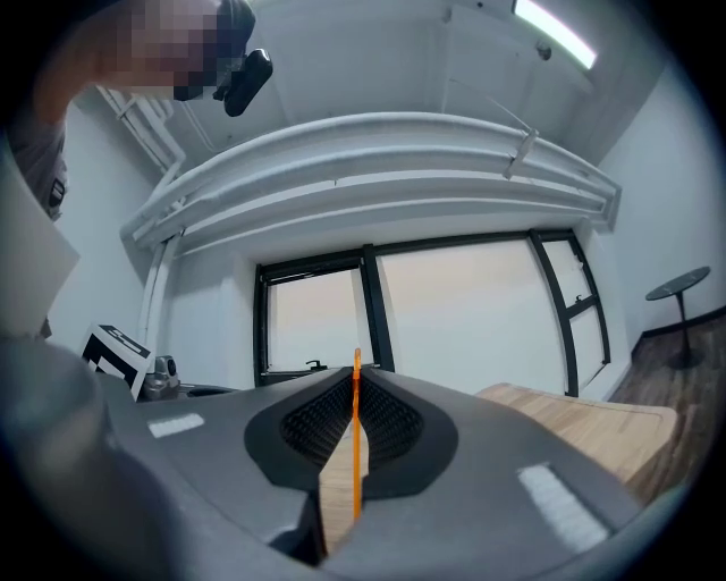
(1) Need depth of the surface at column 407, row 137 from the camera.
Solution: 73.1 cm
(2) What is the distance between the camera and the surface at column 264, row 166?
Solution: 76.1 cm
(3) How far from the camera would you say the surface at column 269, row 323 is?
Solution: 117.4 cm
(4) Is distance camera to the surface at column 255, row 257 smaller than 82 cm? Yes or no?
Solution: no
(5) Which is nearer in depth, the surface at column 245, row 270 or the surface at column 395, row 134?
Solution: the surface at column 395, row 134
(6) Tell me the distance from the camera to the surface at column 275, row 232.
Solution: 106.6 cm
